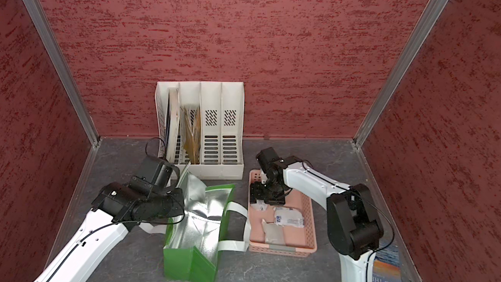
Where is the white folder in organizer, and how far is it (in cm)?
(173, 129), 100.0 cm
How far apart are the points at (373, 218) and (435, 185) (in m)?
0.458
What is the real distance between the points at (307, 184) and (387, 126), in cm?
65.9
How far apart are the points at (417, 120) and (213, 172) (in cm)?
71.7
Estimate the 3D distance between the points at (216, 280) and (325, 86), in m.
0.806
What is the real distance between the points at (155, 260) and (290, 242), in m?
0.447
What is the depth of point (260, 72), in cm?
101.6
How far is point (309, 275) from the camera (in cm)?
86.9
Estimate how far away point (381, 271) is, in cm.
86.8
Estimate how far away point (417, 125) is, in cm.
92.3
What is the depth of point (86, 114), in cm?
113.9
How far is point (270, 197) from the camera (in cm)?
86.8
